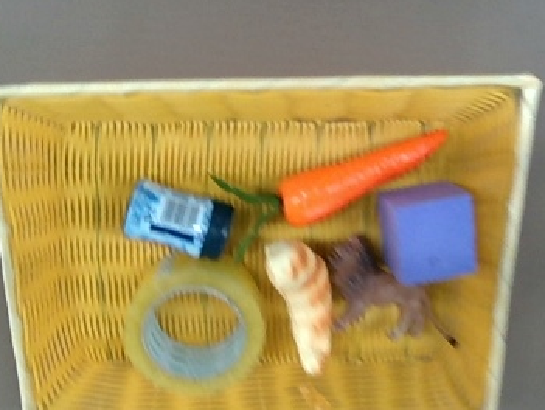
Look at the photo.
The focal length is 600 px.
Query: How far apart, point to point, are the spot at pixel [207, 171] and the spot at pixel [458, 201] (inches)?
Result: 7.7 inches.
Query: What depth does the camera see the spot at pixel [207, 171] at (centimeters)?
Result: 48.4 centimeters.
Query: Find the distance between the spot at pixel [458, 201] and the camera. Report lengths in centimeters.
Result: 43.6 centimeters.
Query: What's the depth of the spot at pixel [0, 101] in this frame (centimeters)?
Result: 40.5 centimeters.
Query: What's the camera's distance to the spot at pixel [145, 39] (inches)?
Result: 18.2 inches.
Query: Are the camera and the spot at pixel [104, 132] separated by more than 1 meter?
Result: Nope.
